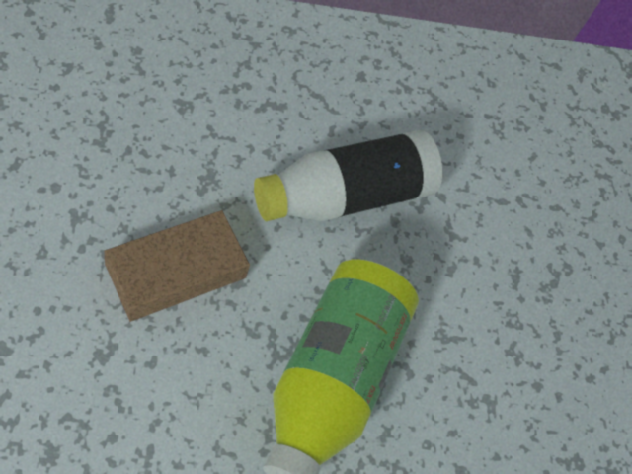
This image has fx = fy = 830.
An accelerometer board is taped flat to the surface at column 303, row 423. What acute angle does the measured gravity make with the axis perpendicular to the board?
34°
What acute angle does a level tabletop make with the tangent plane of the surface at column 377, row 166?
16°
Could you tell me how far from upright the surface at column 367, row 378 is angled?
55°
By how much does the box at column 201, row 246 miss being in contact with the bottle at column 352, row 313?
50 mm
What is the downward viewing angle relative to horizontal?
59°
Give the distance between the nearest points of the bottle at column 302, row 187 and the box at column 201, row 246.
25 mm
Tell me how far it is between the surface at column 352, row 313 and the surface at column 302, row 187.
100 mm
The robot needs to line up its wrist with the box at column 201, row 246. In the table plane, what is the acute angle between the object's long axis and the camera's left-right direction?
27°
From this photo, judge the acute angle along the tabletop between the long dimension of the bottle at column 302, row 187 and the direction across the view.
21°
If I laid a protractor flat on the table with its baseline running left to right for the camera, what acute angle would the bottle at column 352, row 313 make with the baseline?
66°
